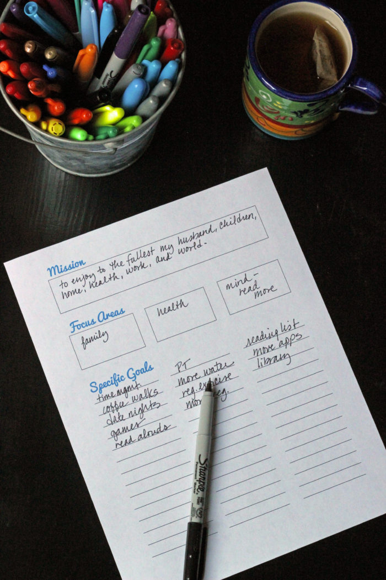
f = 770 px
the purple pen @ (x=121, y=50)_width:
1.2 cm
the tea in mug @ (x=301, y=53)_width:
7.5 cm
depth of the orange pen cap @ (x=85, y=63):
58.0 cm
